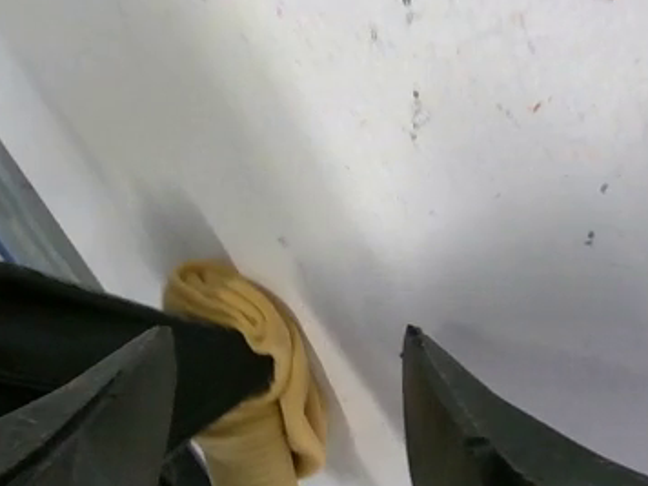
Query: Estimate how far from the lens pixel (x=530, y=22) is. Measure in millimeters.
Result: ~99 millimeters
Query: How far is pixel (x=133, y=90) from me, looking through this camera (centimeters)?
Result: ~17.9 centimeters
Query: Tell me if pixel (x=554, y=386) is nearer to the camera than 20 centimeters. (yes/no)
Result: yes
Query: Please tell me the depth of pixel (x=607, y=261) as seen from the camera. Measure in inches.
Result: ~4.5 inches
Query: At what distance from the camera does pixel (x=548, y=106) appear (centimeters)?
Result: ~10.4 centimeters
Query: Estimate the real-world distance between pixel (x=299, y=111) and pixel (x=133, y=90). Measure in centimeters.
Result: ~5.8 centimeters
